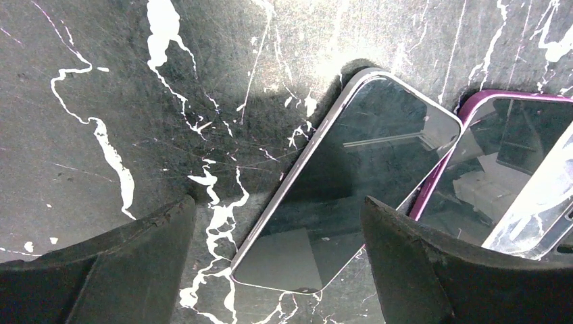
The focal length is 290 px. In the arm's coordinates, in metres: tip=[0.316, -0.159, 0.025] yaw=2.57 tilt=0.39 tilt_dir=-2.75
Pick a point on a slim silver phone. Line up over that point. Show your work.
Slim silver phone: at (386, 134)
Where the gripper would land: (274, 194)
Error right in the image: about 0.055 m
Error up in the image: about 0.032 m
Image right, in the arm's axes = (cos(yaw), sin(yaw)) = (cos(2.57), sin(2.57)) = (-0.841, 0.541)
Image up, in the arm's axes = (-sin(yaw), cos(yaw)) = (-0.541, -0.841)
Move = error right * image right + error up * image up = 0.055 * (-0.841, 0.541) + 0.032 * (-0.541, -0.841) = (-0.064, 0.003) m
New position = tip + move = (0.316, -0.159) + (-0.064, 0.003) = (0.252, -0.156) m
Distance to move = sqrt((-0.064)^2 + 0.003^2) = 0.064 m
Lined up already (within 0.02 m)? 0.064 >= 0.02, so no
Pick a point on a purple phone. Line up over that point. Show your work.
Purple phone: at (516, 123)
Where the gripper would land: (274, 194)
Error right in the image: about 0.131 m
Error up in the image: about 0.031 m
Image right, in the arm's axes = (cos(yaw), sin(yaw)) = (cos(2.57), sin(2.57)) = (-0.841, 0.541)
Image up, in the arm's axes = (-sin(yaw), cos(yaw)) = (-0.541, -0.841)
Move = error right * image right + error up * image up = 0.131 * (-0.841, 0.541) + 0.031 * (-0.541, -0.841) = (-0.127, 0.045) m
New position = tip + move = (0.316, -0.159) + (-0.127, 0.045) = (0.189, -0.114) m
Distance to move = sqrt((-0.127)^2 + 0.045^2) = 0.135 m
Lined up already (within 0.02 m)? 0.135 >= 0.02, so no
